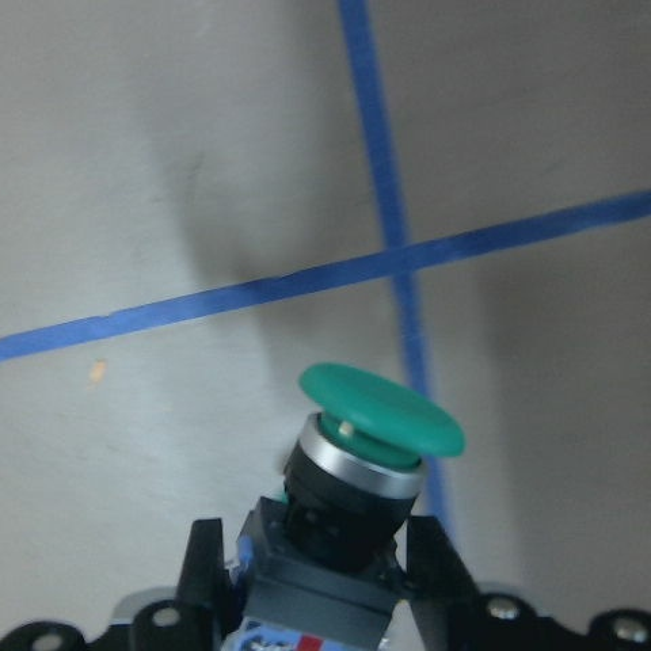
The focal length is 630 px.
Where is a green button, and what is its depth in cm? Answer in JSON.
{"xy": [376, 419], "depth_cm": 13.5}
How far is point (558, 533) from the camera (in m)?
0.273
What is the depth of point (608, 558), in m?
0.275
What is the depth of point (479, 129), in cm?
23.1
